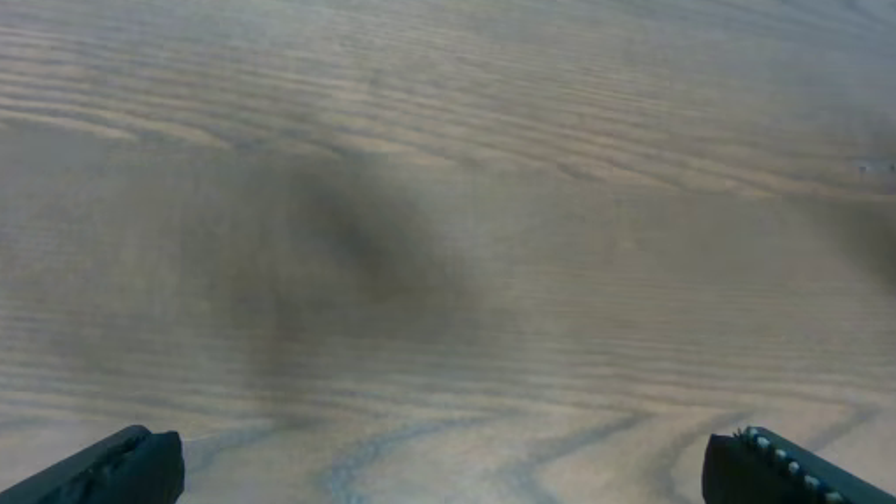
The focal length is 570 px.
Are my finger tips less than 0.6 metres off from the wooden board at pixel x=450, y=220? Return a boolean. true
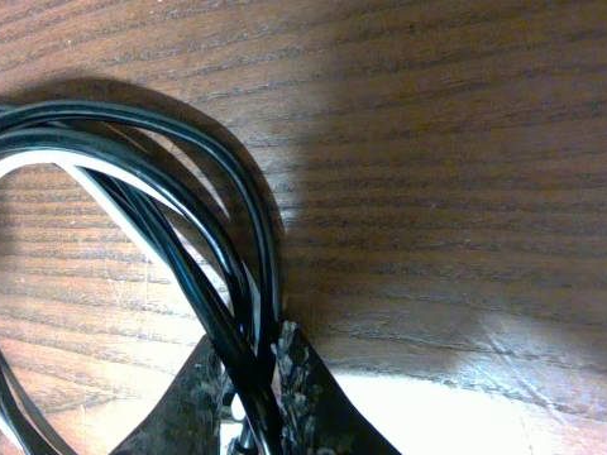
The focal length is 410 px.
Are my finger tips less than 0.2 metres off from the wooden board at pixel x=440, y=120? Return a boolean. true
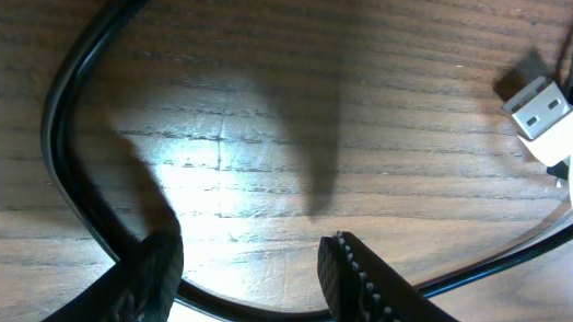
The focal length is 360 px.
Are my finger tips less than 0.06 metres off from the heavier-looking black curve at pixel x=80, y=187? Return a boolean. true
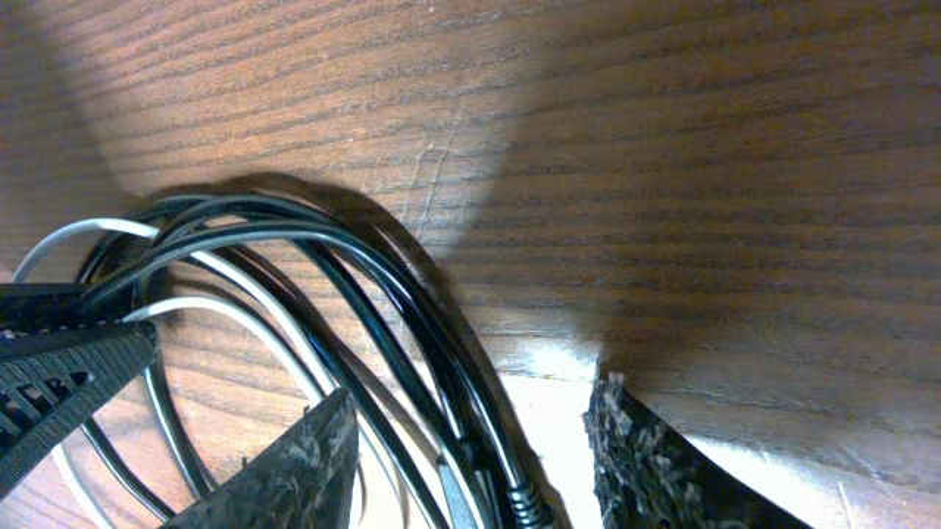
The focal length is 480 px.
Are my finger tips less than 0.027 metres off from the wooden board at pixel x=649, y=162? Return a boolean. false
